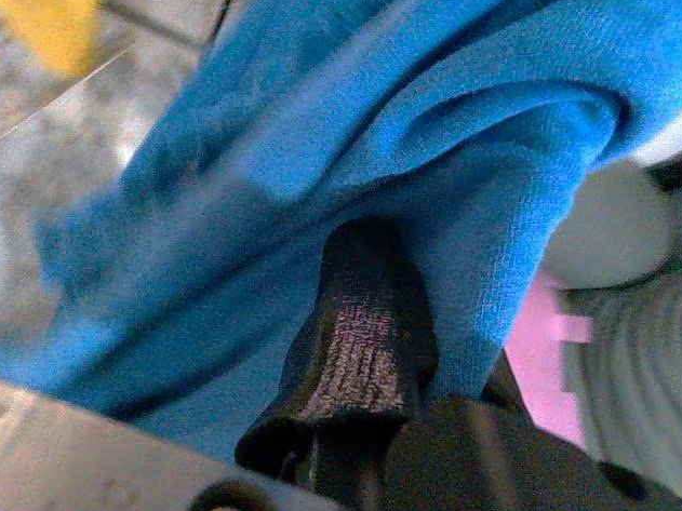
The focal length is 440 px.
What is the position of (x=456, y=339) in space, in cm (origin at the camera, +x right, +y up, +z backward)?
(1.7, -1.2, -6.4)

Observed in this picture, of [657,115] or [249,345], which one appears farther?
[249,345]

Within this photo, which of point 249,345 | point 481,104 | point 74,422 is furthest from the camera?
point 249,345

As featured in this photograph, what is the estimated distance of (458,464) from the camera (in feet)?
0.173

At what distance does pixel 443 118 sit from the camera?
7.6cm

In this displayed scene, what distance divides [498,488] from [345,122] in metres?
0.066

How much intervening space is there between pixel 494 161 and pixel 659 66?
27 millimetres

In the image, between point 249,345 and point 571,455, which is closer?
point 571,455

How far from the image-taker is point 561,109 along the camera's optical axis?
71 mm

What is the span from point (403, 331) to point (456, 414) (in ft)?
0.042

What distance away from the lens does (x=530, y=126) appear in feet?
0.236

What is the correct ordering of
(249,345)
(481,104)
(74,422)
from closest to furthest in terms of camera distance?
(74,422)
(481,104)
(249,345)

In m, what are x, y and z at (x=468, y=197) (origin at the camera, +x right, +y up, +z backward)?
(0.023, 0.010, -0.077)

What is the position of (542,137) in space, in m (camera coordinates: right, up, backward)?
(0.033, 0.020, -0.071)

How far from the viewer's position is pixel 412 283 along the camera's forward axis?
7.2 cm

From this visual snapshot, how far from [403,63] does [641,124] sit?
42 millimetres

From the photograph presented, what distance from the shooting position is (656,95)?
0.221ft

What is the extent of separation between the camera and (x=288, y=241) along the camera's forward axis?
0.099m

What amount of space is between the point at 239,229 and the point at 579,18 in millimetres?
73

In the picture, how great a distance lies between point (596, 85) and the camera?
68mm

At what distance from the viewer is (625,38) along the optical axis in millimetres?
63

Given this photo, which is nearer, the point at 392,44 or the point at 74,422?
the point at 74,422
